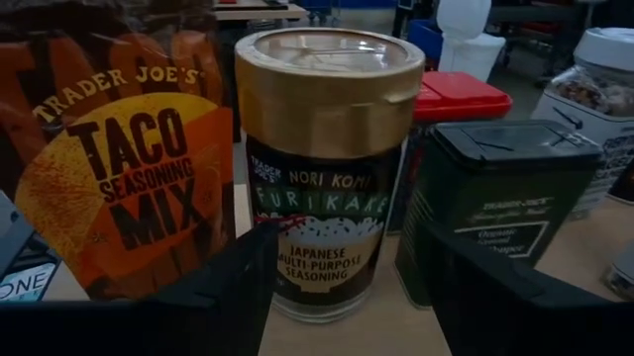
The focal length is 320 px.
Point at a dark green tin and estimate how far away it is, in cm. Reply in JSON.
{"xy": [495, 198], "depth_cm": 11.4}
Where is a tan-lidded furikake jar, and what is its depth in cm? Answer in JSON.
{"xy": [328, 168], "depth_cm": 9.9}
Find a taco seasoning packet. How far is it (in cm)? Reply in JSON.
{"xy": [119, 168], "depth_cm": 11.2}
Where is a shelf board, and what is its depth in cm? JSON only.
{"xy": [328, 339], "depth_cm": 13.5}
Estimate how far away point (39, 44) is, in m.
0.09
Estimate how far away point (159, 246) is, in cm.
13.4
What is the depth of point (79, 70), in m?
0.10
